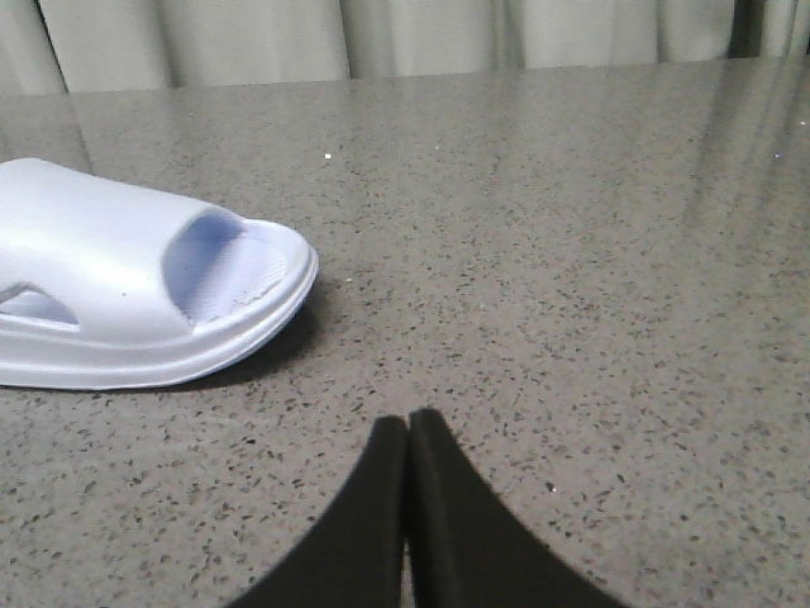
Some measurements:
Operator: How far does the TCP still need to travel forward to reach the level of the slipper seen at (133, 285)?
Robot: 97 millimeters
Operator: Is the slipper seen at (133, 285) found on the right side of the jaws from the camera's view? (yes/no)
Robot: no
